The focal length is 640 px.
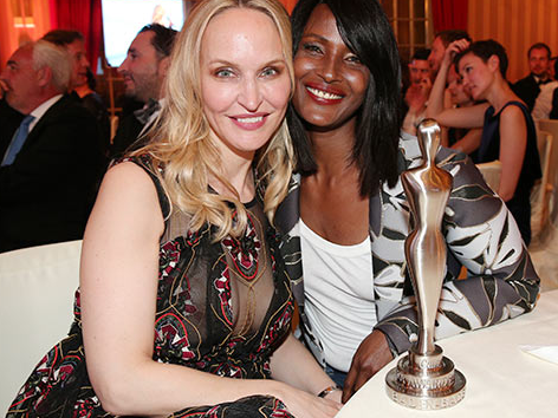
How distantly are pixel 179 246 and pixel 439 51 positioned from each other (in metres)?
3.66

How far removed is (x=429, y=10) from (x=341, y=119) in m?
9.31

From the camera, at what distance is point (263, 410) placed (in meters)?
1.13

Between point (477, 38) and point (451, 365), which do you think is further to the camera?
point (477, 38)

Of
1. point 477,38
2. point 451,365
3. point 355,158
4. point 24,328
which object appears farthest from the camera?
point 477,38

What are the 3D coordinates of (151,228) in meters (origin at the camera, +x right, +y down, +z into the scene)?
(-0.26, 0.04, 1.31)

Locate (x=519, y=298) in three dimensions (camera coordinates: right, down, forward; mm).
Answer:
(494, 183, 1321)

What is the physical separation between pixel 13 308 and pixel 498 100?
275 cm

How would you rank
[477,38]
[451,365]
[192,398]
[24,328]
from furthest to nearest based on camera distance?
[477,38], [24,328], [192,398], [451,365]

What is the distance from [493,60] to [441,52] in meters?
1.13

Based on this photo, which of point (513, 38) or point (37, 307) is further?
point (513, 38)

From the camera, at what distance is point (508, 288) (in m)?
1.34

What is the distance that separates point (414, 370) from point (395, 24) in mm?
9871

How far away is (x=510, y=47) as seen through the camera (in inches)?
417

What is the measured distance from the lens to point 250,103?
1455 mm

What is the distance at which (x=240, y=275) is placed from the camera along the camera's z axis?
145cm

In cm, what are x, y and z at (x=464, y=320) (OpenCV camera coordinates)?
(37, 22, 127)

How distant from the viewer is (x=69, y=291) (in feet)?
5.09

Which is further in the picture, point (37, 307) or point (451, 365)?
point (37, 307)

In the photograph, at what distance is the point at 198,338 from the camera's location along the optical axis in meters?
1.37

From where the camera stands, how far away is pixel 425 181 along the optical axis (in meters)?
0.94

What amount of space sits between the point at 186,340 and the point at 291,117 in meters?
0.73

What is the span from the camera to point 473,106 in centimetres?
385
